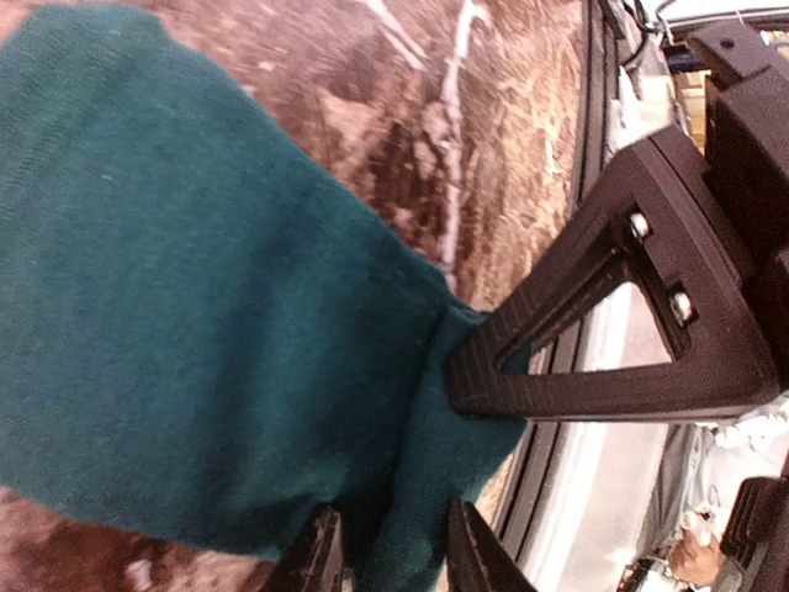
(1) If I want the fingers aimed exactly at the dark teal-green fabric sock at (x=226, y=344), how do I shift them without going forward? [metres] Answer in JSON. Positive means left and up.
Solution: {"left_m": 0.031, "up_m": 0.046}
